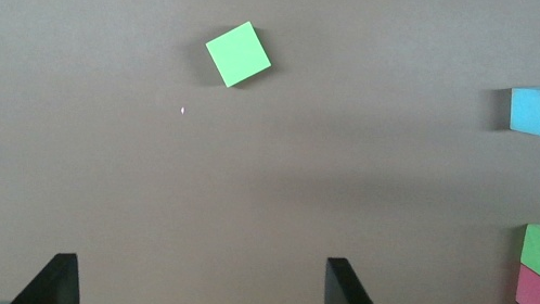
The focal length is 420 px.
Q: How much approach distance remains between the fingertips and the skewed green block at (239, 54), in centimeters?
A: Roughly 36.6 cm.
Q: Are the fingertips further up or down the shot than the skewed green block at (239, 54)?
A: Down.
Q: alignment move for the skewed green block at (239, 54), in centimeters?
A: 2.2 cm to the right and 11.1 cm up.
